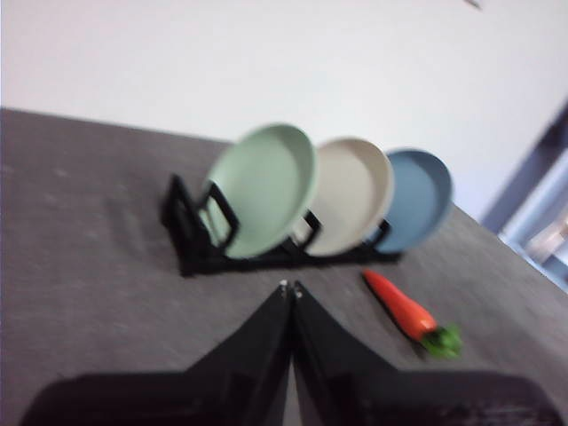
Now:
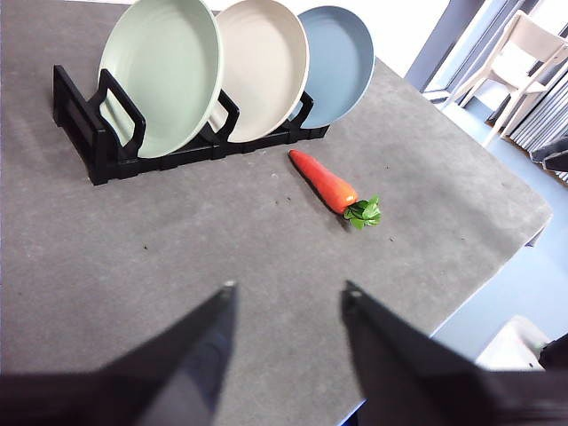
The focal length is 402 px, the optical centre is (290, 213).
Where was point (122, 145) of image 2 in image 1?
[214, 245]
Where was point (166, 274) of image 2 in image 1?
hidden
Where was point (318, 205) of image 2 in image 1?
[391, 328]
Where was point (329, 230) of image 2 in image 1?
[403, 356]
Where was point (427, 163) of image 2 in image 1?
[509, 304]
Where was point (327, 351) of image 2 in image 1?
out of view
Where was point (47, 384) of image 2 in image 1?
on the gripper
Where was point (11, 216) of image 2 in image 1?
[106, 294]
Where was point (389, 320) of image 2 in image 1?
on the gripper
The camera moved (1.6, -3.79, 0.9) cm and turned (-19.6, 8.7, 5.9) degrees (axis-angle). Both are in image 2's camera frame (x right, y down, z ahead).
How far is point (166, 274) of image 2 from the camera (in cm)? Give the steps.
Match in image 1: hidden, so can't triangulate
Depth ≈ 41.5 cm
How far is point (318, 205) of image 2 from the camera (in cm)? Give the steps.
Match in image 1: (391, 328)
Lens distortion: small
Without the rotation = (391, 328) rotated by (19.6, -8.7, -5.9) degrees = (329, 179)
Parallax in y = 179 - 205 = -26 px
Pixels from centre = 179 - 213 = -34 px
Depth = (focal length * move down - pixels from centre * move ahead) / parallax = (402 * (-3.79) - (-34) * 0.9) / (-26) = (-1523.58 - (-30.6)) / (-26) = -1492.98 / (-26) = 57.4 cm
